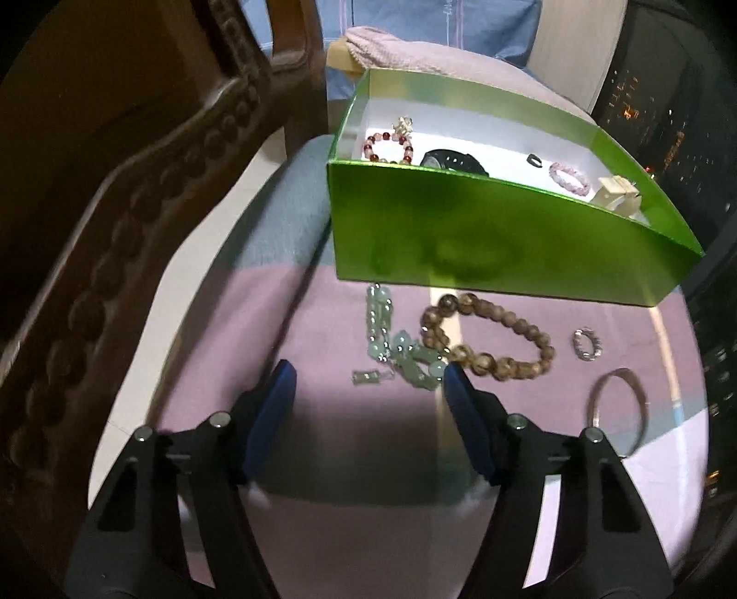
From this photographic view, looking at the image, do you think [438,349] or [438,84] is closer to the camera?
[438,349]

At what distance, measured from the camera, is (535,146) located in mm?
246

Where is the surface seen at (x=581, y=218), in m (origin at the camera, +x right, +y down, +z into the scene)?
(0.098, -0.034, 0.099)

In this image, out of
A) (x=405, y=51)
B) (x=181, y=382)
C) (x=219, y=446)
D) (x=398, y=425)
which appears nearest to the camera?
(x=219, y=446)

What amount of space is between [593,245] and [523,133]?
0.667ft

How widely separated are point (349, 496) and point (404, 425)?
0.127 feet

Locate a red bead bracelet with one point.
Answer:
(388,145)

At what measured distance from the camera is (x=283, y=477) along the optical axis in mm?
95

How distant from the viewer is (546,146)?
0.792 ft

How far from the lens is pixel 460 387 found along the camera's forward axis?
0.323 ft

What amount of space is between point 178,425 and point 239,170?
0.107m

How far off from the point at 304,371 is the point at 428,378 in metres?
0.056

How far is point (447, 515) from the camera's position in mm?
88

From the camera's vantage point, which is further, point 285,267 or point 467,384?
point 285,267

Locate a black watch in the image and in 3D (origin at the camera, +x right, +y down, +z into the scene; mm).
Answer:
[453,161], at (68, -106, 201)

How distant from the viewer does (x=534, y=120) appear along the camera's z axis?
8.78 inches

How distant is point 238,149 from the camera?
4.12 inches

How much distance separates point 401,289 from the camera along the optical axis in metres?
0.151

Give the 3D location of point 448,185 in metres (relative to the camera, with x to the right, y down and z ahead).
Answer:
(0.030, -0.041, 0.098)

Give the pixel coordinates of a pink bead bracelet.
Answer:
[569,176]
